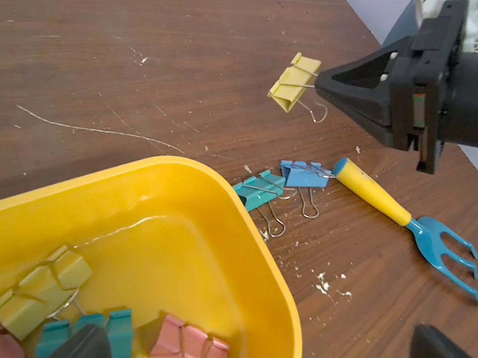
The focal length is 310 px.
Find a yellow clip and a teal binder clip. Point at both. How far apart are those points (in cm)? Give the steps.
Yellow clip: pixel (293, 82), depth ≈ 29.2 cm
Teal binder clip: pixel (259, 188), depth ≈ 29.9 cm
Offset in the image plane ≈ 9.9 cm
Depth offset = 29.9 - 29.2 = 0.7 cm
Total distance = √(offset in the image plane² + depth offset²) = √(9.9² + 0.7²) = 9.9 cm
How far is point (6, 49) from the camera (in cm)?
28.7
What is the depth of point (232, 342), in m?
0.231
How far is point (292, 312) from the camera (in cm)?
19.3
